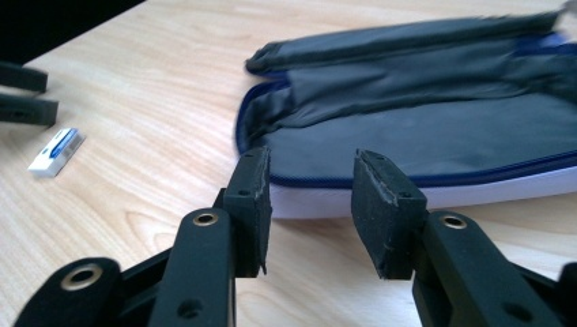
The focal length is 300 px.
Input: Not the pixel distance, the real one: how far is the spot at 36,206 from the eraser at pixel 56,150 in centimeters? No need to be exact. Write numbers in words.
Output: Five centimetres
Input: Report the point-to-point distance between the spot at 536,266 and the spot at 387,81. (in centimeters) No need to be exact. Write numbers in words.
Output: Fourteen centimetres
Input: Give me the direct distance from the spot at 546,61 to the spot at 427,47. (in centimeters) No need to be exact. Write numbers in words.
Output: Eight centimetres
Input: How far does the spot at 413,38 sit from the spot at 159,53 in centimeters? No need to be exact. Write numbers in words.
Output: Twenty-seven centimetres
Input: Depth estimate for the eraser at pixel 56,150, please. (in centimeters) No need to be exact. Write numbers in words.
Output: Twenty-three centimetres
